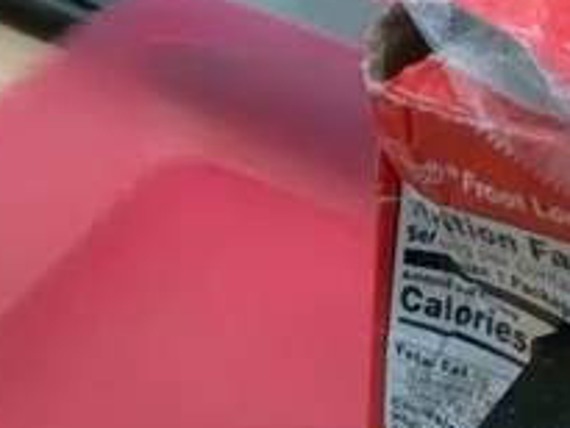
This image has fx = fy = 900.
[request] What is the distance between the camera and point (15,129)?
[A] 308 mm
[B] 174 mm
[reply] A
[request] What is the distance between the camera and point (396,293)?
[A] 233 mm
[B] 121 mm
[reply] B
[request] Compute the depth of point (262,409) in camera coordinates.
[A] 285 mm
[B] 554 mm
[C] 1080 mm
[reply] A
